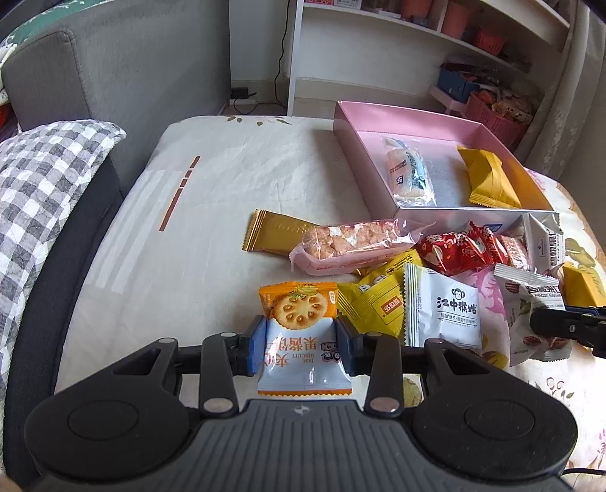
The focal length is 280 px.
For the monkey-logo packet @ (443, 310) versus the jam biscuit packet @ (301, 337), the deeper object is the monkey-logo packet.
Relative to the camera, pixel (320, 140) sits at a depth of 327 millimetres.
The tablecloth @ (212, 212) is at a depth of 244 millimetres.
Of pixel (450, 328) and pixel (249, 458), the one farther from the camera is pixel (450, 328).
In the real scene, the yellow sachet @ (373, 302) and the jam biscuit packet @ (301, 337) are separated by 63 millimetres, point to point.
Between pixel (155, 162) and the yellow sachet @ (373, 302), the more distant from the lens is pixel (155, 162).
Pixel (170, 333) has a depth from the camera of 180 millimetres.
